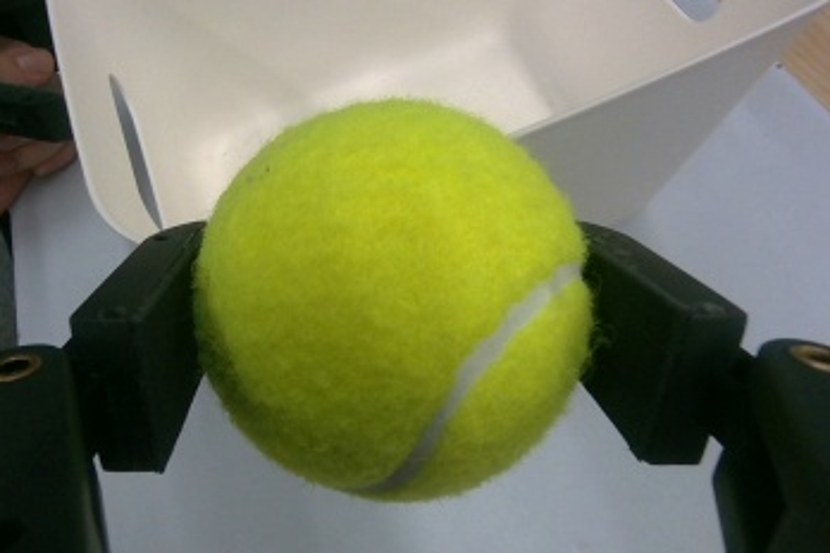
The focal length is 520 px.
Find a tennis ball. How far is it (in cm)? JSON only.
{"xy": [394, 296], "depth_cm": 6.7}
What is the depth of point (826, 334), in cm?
25.3
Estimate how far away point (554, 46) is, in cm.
32.2
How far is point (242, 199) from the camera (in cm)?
8.0
